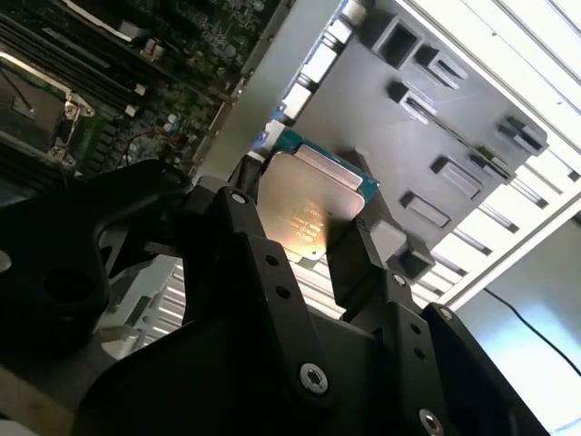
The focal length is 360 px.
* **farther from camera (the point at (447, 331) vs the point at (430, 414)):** the point at (447, 331)
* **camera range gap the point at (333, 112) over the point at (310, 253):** 185 millimeters
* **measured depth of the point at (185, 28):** 282 millimeters
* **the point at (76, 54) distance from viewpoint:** 288 millimeters
